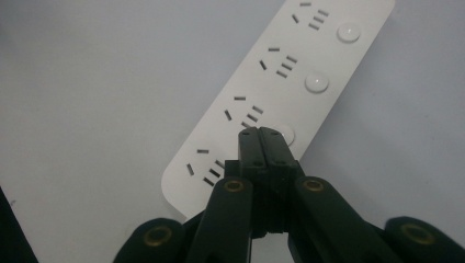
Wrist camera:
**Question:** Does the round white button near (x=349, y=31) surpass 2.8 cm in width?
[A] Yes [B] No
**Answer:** B

